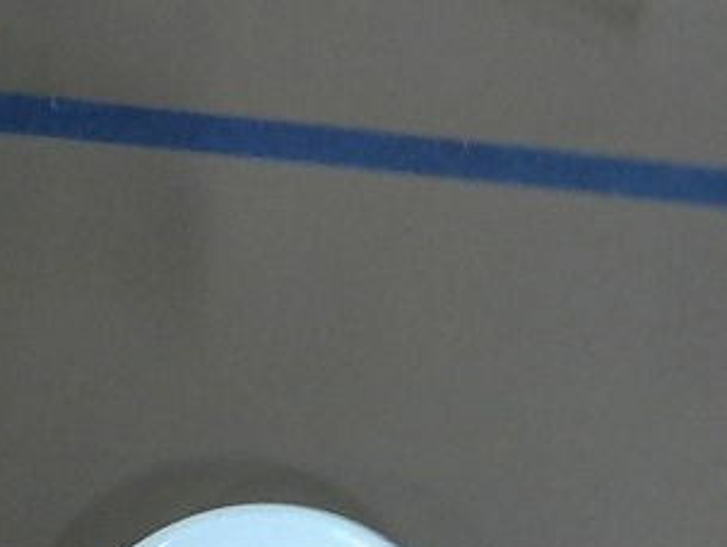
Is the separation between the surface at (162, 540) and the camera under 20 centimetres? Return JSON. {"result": false}
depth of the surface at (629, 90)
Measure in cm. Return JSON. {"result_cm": 28.1}
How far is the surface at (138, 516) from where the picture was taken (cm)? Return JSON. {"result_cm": 27.1}
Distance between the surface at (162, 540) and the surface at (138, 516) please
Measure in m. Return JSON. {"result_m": 0.016}
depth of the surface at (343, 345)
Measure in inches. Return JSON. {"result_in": 10.8}
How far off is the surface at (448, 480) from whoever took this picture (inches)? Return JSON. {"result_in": 11.0}
